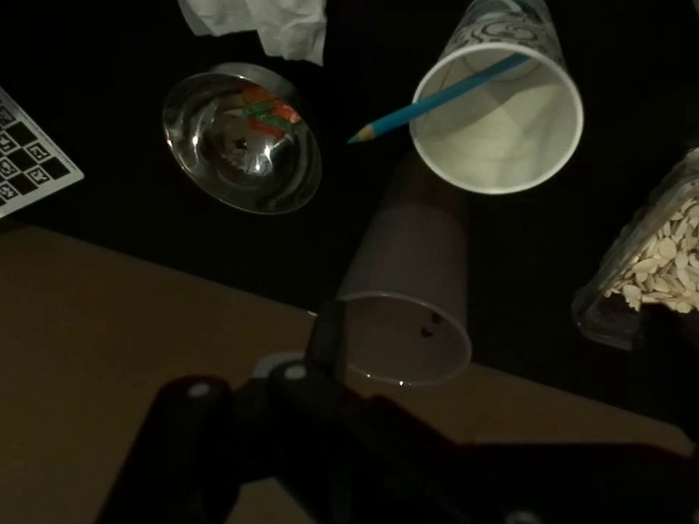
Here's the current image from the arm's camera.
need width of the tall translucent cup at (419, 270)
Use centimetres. Maybe 8.1 centimetres.
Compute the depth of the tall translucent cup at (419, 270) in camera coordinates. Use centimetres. It's about 32.2 centimetres away.
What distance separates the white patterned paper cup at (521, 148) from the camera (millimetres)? 316 millimetres, roughly.
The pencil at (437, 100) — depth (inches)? I'd estimate 11.0 inches.
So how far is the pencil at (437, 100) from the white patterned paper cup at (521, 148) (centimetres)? It comes to 6.7 centimetres.
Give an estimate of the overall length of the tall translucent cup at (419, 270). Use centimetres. Best guess, 16.4 centimetres.
